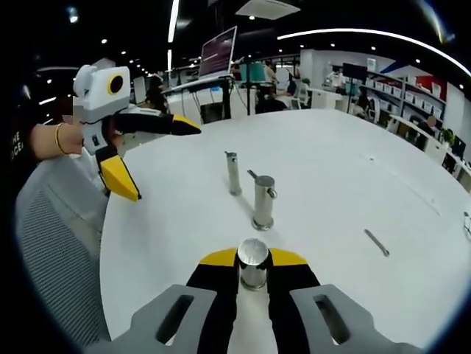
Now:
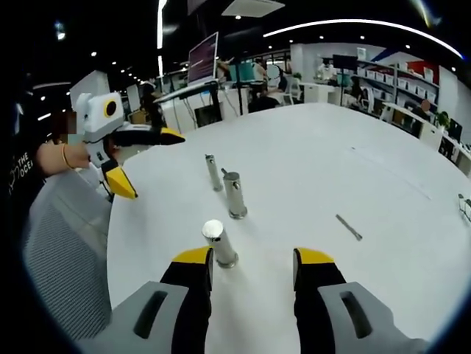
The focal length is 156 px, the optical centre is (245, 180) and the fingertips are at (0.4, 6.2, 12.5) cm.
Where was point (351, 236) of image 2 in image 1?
[379, 251]
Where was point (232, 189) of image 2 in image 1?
[264, 197]
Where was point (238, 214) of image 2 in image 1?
[263, 225]
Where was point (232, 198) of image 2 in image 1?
[262, 206]
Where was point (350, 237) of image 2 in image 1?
[378, 253]
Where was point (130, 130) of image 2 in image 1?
[136, 113]
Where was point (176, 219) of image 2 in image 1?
[186, 225]
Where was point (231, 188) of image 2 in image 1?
[263, 195]
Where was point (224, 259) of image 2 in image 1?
[251, 282]
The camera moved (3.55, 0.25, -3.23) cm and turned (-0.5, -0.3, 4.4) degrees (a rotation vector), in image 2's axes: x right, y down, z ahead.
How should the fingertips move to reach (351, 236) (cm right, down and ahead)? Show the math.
Match in image 1: (379, 251)
Lens distortion: too large to triangulate
Depth ~ 16.0 cm
Right of the camera ~ 13.9 cm
Down from the camera ~ 7.3 cm
From the fingertips = (right, down, depth) - fingertips = (13.9, 7.3, 16.0) - (0.4, 6.2, 12.5) = (13.5, 1.1, 3.5) cm
Between the fingers? no
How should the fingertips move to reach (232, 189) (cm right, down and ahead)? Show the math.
Match in image 1: (264, 197)
Lens distortion: small
Corrected for the turn = (264, 197) rotated by (0.5, 0.3, -4.4) degrees = (266, 194)
Parallax in x = 266 - 232 = 34 px
Pixels from centre = 266 - 245 = 21 px
Depth = (focal length * move right - pixels from centre * move ahead) / parallax = (156 * 3.55 - 21 * (-3.23)) / 34 = (553.8 - (-67.83)) / 34 = 621.63 / 34 = 18.3 cm
Right of the camera = (x - centre x) * depth / focal length = (232 - 245) * 18.3 / 156 = -1.5 cm
Down from the camera = (y - centre y) * depth / focal length = (189 - 180) * 18.3 / 156 = 1.1 cm
From the fingertips = (right, down, depth) - fingertips = (-1.5, 1.1, 18.3) - (0.4, 6.2, 12.5) = (-1.9, -5.1, 5.8) cm
Between the fingers? no
